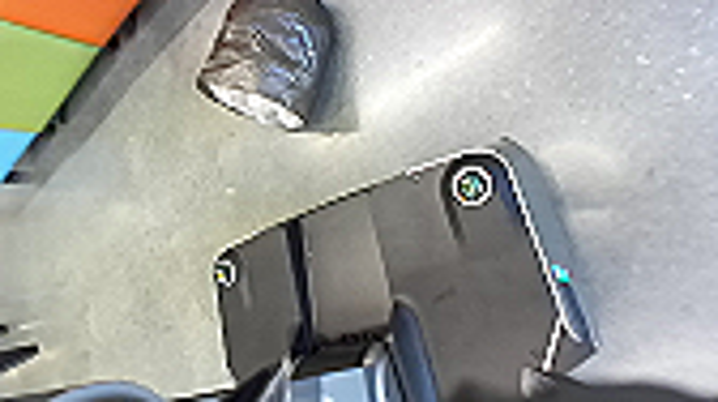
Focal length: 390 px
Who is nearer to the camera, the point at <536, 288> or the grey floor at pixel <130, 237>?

point at <536, 288>

